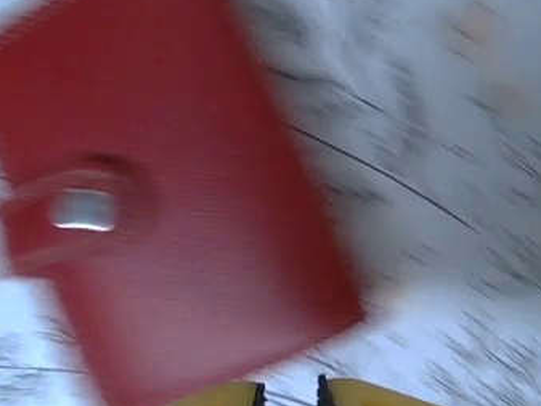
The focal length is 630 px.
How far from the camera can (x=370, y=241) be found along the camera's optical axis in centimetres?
15.5

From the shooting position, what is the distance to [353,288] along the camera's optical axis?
0.146m

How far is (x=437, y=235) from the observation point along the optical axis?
0.152 m

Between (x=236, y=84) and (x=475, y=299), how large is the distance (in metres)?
0.077

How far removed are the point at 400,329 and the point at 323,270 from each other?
2.8 cm

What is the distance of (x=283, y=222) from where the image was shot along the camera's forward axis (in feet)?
0.468

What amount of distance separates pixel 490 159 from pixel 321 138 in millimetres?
41

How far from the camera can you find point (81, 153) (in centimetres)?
14.7

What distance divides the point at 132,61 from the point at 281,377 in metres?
0.086

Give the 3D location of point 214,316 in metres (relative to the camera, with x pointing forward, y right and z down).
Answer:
(0.146, -0.013, 0.026)

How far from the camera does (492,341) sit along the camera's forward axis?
0.151 meters

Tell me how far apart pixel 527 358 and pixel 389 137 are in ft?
0.205

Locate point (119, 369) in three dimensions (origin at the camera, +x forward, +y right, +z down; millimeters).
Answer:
(153, -36, 40)

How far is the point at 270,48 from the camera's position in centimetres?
15.7

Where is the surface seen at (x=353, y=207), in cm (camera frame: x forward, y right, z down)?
(15.5, 2.1, 0.1)

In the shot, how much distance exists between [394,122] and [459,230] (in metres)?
0.030

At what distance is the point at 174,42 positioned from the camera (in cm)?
14.3

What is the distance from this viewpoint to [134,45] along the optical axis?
0.144m
